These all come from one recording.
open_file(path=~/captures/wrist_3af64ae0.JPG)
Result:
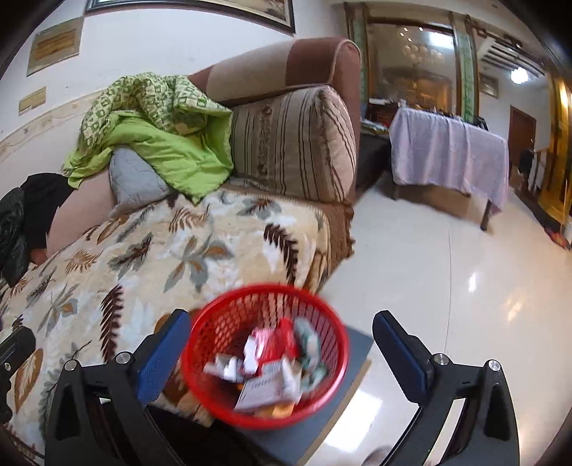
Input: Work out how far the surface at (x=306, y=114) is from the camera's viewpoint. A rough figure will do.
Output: Around 496 millimetres.
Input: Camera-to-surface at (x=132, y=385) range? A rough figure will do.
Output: Around 52 millimetres.
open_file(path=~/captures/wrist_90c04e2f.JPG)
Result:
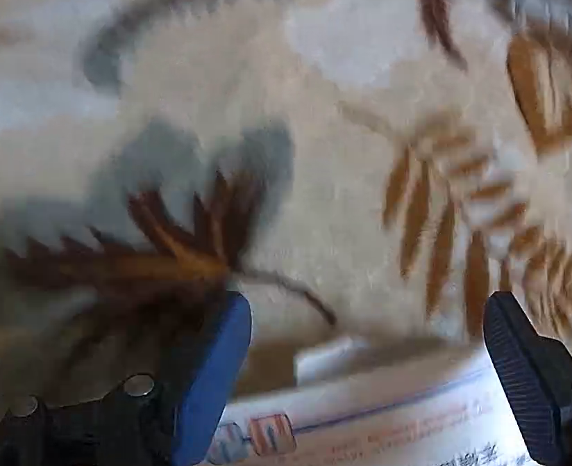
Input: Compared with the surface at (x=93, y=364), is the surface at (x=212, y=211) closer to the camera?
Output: No.
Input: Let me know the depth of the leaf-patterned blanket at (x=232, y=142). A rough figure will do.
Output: Around 180 millimetres.
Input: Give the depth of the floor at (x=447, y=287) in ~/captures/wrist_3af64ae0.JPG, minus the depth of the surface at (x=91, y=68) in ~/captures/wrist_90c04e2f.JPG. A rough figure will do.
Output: 645 millimetres.
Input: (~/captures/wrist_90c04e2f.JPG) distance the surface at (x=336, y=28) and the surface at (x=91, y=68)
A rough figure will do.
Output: Around 145 millimetres.
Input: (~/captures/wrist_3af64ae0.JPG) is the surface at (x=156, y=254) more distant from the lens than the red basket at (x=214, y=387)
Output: Yes.
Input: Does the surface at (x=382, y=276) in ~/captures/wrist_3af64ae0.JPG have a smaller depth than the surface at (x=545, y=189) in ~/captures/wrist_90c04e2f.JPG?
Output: No.
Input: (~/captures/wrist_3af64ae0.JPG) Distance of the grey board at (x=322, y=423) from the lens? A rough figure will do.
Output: Around 281 millimetres.
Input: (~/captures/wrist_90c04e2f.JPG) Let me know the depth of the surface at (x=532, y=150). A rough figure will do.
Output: Around 232 millimetres.
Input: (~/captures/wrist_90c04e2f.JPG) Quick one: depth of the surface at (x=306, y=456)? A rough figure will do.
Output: Around 104 millimetres.
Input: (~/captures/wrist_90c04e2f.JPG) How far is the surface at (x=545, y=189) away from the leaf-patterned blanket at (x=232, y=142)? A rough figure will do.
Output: Around 182 millimetres.
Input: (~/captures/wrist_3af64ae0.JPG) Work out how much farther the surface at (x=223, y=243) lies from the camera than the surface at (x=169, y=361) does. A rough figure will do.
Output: Around 349 millimetres.
